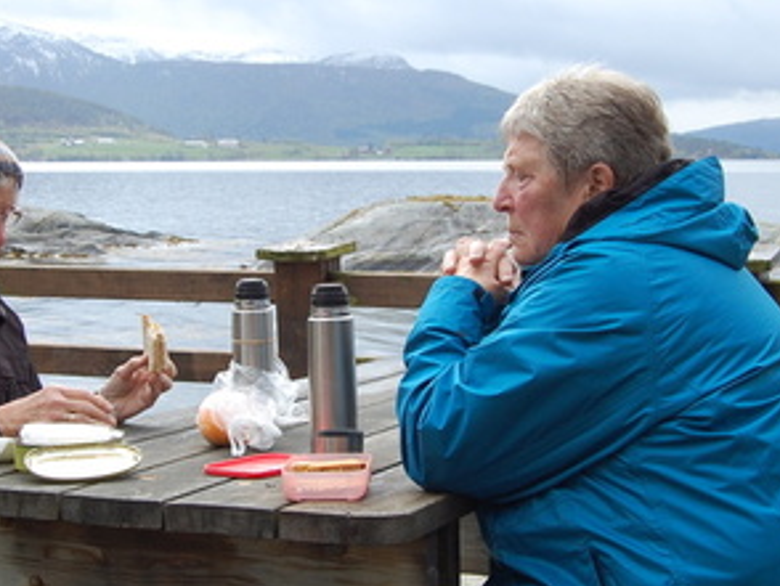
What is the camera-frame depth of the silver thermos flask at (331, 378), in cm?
261.5
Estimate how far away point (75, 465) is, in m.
2.507
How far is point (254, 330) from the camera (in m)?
3.045
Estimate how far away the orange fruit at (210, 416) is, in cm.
284.0
